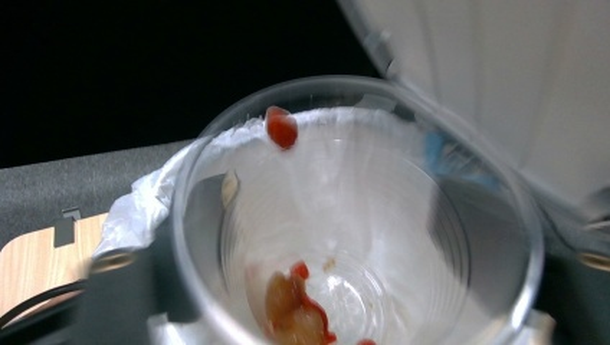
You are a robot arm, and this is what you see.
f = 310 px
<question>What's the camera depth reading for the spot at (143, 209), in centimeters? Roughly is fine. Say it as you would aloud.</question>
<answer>sixteen centimetres</answer>
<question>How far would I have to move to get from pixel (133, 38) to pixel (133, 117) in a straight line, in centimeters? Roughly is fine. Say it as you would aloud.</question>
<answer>twenty-nine centimetres</answer>
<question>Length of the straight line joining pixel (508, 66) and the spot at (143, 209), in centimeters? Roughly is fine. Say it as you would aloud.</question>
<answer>nineteen centimetres</answer>
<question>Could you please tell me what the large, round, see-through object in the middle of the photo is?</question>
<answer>It is a clear, open-topped container, like a cup or a bowl.</answer>
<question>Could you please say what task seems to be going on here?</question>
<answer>A clear container with red and orange food scraps in it seems to be being handled, perhaps to empty it.</answer>
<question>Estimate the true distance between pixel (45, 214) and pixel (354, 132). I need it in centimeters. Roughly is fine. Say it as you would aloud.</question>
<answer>one hundred twenty-seven centimetres</answer>
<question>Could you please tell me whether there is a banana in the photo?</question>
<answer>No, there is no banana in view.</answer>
